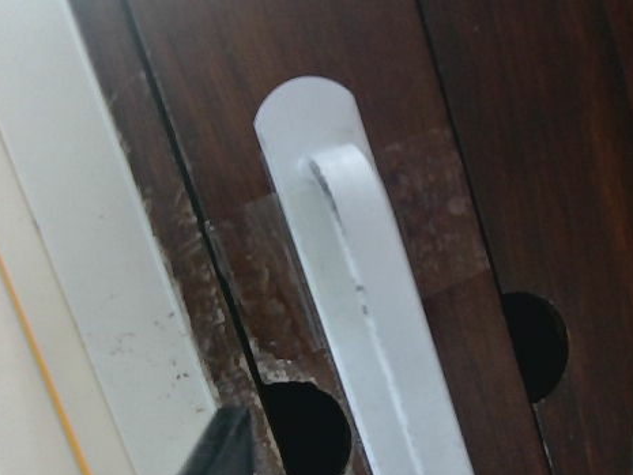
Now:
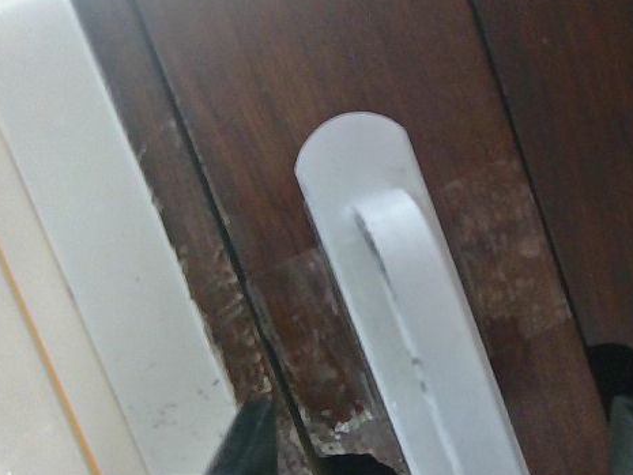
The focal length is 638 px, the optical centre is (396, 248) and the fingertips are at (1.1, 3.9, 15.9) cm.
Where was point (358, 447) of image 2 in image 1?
[301, 375]
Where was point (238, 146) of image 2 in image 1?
[203, 99]
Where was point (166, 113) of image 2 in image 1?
[137, 65]
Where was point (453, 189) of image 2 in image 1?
[393, 151]
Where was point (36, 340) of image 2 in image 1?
[0, 268]
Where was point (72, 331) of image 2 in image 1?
[36, 261]
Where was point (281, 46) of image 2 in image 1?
[245, 13]
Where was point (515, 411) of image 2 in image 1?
[439, 348]
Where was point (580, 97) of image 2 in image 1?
[504, 79]
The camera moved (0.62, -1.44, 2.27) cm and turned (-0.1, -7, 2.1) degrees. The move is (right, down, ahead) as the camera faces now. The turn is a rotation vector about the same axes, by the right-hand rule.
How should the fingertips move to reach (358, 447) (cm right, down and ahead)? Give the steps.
In image 1: (301, 375)
Lens distortion: small
With the camera's turn undone = (301, 375) rotated by (0.1, 7, -2.1) degrees = (384, 374)
Shift in y = 374 - 447 = -73 px
Pixels from centre = 374 - 248 = 126 px
Depth = (focal length * move down - pixels from centre * move ahead) / shift = (638 * (-1.44) - 126 * 2.27) / (-73) = (-918.72 - 286.02) / (-73) = -1204.74 / (-73) = 16.5 cm
Right of the camera = (x - centre x) * depth / focal length = (358 - 396) * 16.5 / 638 = -1.0 cm
Down from the camera = (y - centre y) * depth / focal length = (447 - 248) * 16.5 / 638 = 5.1 cm
Offset = (right, down, depth) - fingertips = (-1.0, 5.1, 16.5) - (1.1, 3.9, 15.9) = (-2.1, 1.2, 0.6) cm
If I closed now, would that point be between the fingertips? maybe
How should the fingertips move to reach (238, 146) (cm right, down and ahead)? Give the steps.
In image 1: (203, 99)
Lens distortion: small
With the camera's turn undone = (203, 99) rotated by (0.1, 7, -2.1) degrees = (280, 108)
Shift in x = 280 - 238 = 42 px
Pixels from centre = 280 - 396 = -116 px
Depth = (focal length * move right - pixels from centre * move ahead) / shift = (638 * 0.62 - (-116) * 2.27) / 42 = (395.56 - (-263.32)) / 42 = 658.88 / 42 = 15.7 cm
Right of the camera = (x - centre x) * depth / focal length = (238 - 396) * 15.7 / 638 = -3.9 cm
Down from the camera = (y - centre y) * depth / focal length = (146 - 248) * 15.7 / 638 = -2.5 cm
Offset = (right, down, depth) - fingertips = (-3.9, -2.5, 15.7) - (1.1, 3.9, 15.9) = (-5.0, -6.4, -0.2) cm
If I closed now, would that point be between the fingertips? no
